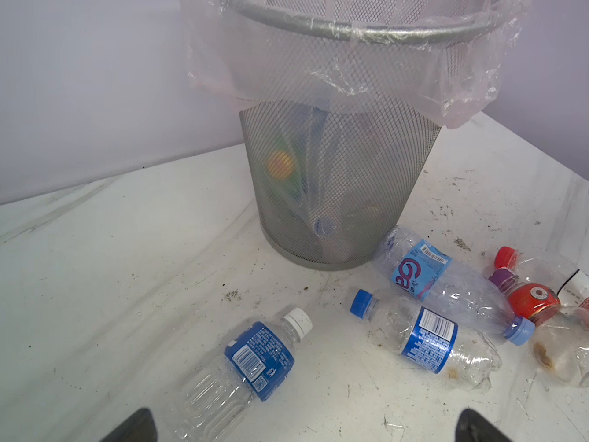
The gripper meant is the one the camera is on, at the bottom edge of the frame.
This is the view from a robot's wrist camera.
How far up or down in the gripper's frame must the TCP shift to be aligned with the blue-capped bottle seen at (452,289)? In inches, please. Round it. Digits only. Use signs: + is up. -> -4
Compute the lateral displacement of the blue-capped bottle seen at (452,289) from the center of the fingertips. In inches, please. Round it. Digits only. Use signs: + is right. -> +7
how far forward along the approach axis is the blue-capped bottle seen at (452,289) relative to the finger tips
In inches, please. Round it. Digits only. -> 9
